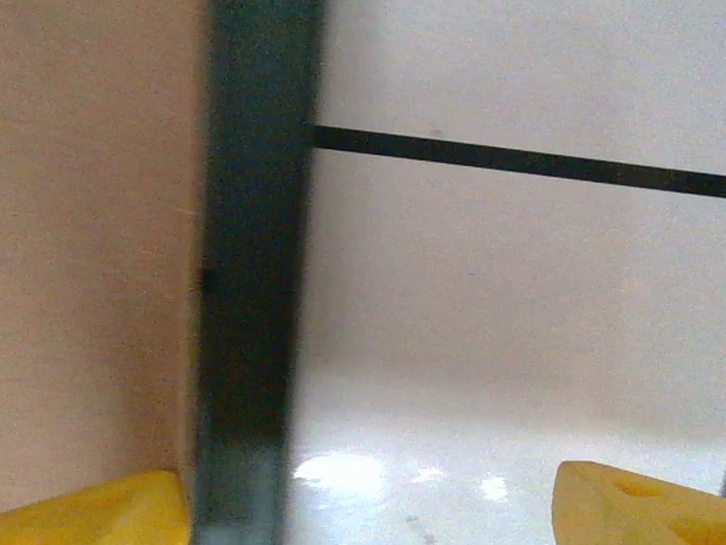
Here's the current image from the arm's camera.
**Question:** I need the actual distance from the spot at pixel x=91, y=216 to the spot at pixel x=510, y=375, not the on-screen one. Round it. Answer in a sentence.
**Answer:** They're about 9 centimeters apart.

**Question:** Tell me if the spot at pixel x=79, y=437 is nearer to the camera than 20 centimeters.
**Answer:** yes

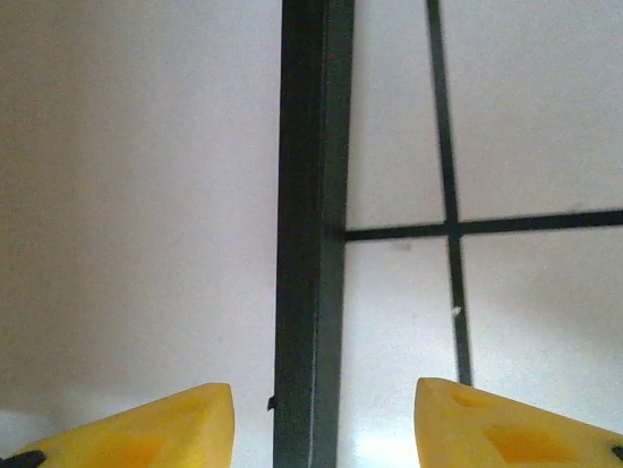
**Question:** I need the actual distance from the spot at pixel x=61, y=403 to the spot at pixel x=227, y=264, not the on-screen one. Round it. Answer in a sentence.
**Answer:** They're about 15 centimeters apart.

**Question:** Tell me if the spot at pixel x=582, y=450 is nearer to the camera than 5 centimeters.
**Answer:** no

